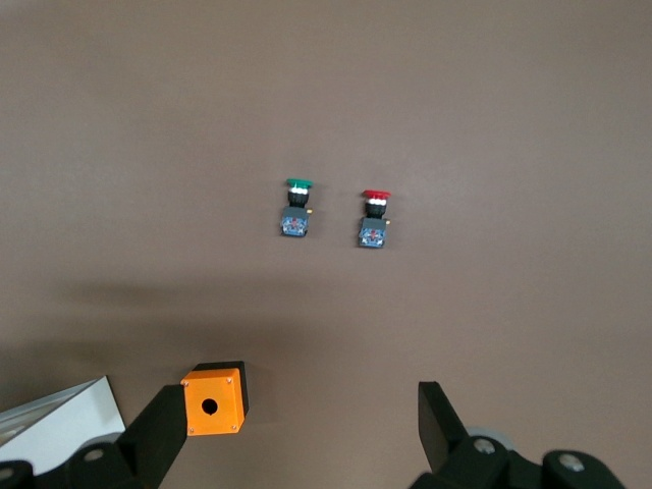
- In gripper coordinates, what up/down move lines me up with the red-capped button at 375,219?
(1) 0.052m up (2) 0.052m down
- (1)
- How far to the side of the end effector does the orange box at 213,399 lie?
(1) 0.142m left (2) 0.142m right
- (1)
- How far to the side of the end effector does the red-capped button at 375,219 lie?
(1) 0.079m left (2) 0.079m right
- (2)
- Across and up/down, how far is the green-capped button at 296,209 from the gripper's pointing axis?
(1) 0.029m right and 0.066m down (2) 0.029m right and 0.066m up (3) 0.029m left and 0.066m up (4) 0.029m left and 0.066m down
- (3)
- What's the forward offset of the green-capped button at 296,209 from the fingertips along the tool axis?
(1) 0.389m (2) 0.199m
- (1)
